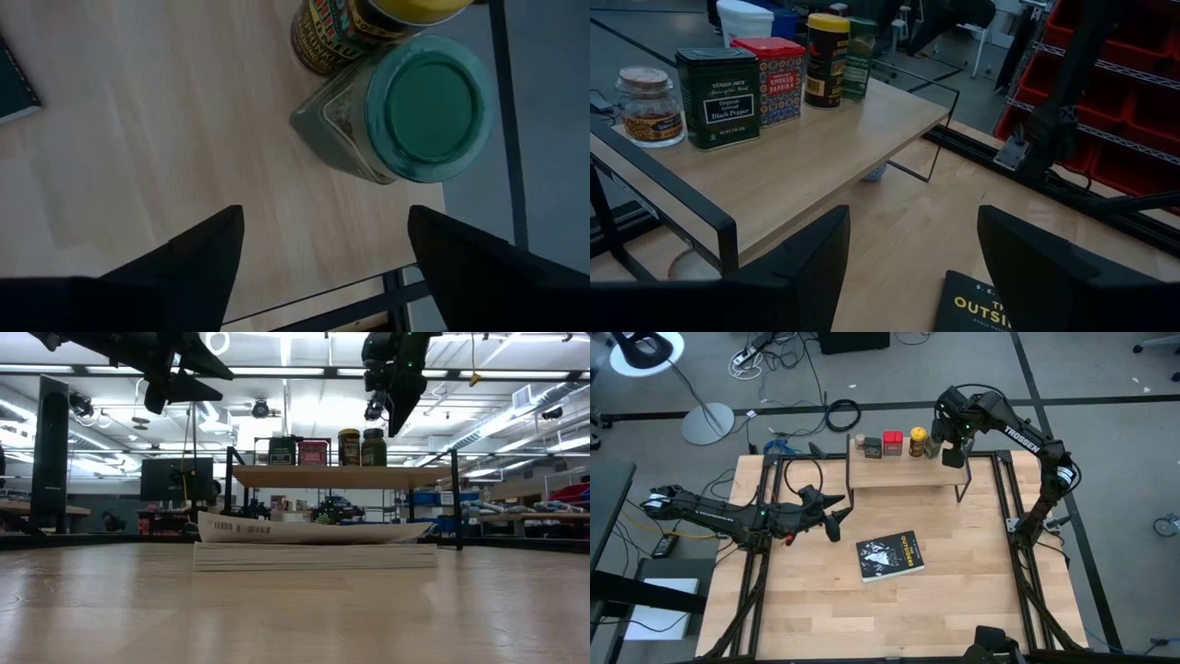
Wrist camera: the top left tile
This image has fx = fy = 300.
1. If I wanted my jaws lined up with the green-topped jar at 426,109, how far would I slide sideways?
27 mm to the right or so.
